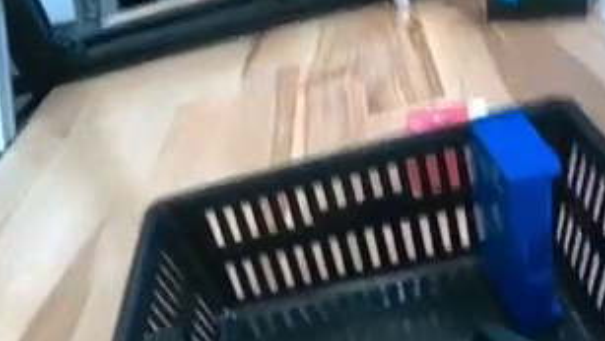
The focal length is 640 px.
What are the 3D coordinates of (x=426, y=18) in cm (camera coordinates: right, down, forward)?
(8.5, -10.3, 45.8)

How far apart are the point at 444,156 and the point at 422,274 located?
46 millimetres

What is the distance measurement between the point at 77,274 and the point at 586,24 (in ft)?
1.038

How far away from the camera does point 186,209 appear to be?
0.763 feet

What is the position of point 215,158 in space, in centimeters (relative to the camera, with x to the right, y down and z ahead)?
(-5.0, -0.6, 37.0)

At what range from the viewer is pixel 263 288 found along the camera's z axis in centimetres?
24.6

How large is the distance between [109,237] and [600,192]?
0.774 feet

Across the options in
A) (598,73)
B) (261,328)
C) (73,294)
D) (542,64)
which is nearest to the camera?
(261,328)

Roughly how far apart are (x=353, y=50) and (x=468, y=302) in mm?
258

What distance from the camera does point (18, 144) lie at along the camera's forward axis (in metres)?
0.473

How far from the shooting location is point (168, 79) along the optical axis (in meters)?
0.498

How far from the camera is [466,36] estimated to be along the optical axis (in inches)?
16.43

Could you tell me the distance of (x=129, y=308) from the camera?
18.5cm

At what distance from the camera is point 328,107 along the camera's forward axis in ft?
1.273

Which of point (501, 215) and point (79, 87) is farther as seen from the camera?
point (79, 87)

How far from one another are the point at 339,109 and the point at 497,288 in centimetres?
18.7

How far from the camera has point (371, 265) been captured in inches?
9.53

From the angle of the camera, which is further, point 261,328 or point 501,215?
point 261,328

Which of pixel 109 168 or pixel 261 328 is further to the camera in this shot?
pixel 109 168

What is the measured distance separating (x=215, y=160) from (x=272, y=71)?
111 millimetres

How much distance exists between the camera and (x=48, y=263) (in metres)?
0.325

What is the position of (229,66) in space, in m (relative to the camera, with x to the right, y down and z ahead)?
(-0.055, -0.077, 0.486)

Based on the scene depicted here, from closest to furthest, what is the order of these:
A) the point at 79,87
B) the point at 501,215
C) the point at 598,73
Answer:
the point at 501,215 → the point at 598,73 → the point at 79,87
